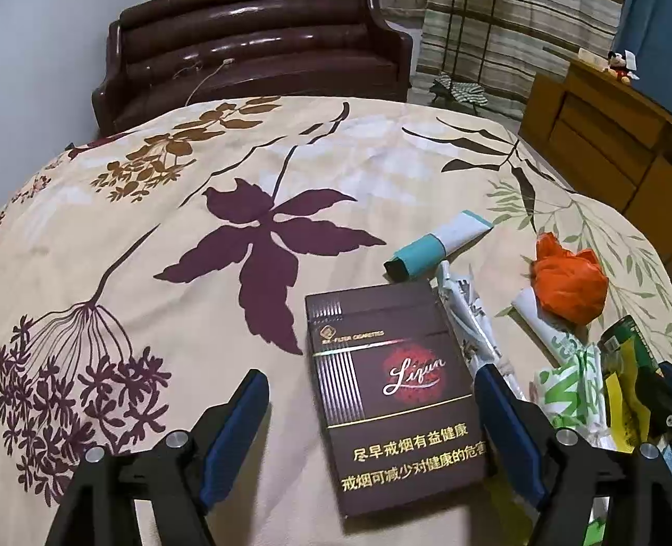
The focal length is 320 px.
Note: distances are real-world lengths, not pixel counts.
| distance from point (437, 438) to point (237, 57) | 2.21 metres |
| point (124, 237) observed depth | 0.19 metres |
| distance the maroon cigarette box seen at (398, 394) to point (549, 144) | 1.98 metres |
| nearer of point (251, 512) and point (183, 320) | point (251, 512) |
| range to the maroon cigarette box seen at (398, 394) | 0.10 metres |
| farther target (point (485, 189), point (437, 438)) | point (485, 189) |
